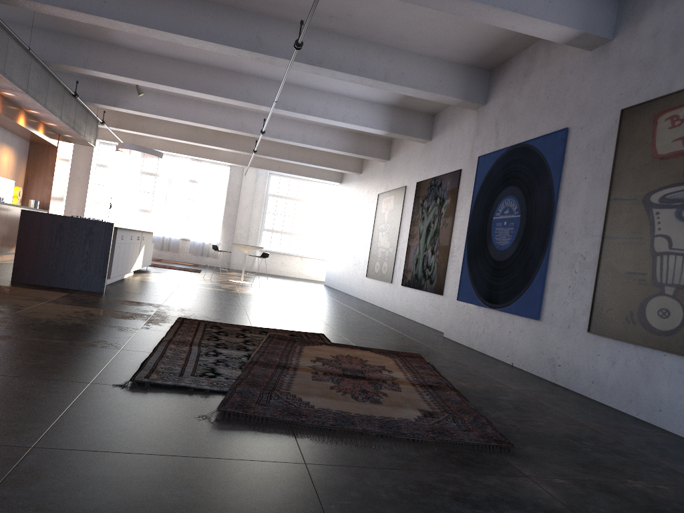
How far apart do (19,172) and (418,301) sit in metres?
8.69

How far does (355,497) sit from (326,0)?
631cm

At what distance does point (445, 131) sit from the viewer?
10809 mm

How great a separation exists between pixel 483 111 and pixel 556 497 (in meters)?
6.93

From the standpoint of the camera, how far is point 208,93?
10464mm

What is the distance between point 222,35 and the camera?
25.3 ft

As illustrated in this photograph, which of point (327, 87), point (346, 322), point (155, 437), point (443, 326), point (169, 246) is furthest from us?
point (169, 246)

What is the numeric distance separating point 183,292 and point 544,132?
243 inches

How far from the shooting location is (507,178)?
7603mm

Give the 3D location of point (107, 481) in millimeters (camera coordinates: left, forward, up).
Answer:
(937, 2133, -766)

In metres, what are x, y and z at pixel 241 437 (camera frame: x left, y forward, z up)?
(0.60, 2.84, -0.81)

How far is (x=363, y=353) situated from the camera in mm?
5851

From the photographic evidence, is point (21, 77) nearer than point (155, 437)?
No

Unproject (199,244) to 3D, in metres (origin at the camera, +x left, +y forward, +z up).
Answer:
(6.04, 21.28, 0.91)

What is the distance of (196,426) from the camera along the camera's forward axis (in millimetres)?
2913

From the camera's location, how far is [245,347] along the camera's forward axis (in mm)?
5293

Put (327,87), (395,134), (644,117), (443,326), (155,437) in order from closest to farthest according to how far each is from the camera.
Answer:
(155,437)
(644,117)
(443,326)
(327,87)
(395,134)

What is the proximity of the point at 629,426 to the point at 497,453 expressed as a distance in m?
1.76

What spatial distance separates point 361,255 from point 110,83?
23.4ft

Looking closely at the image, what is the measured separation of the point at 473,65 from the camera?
854 centimetres

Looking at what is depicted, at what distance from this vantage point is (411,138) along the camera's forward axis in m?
11.6

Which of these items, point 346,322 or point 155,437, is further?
point 346,322

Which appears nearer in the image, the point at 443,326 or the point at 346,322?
the point at 346,322
